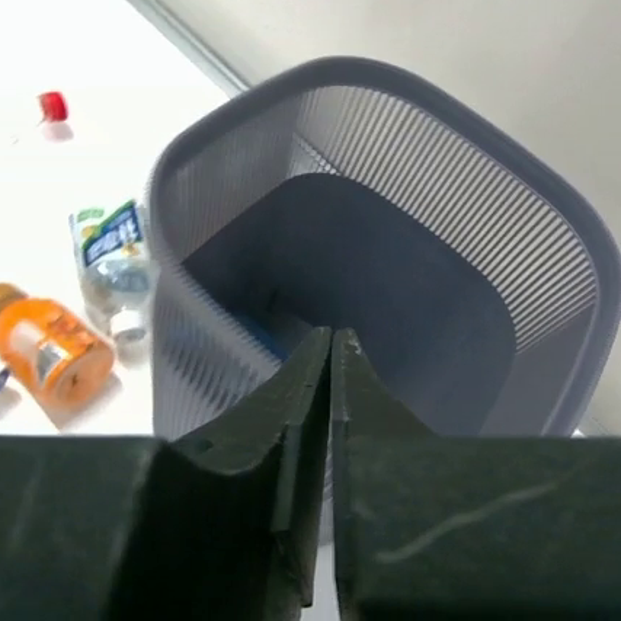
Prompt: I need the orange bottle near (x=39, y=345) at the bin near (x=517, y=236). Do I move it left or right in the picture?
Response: right

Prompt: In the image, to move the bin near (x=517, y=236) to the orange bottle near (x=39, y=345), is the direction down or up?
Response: down

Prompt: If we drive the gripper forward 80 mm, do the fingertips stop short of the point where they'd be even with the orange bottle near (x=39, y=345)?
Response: yes

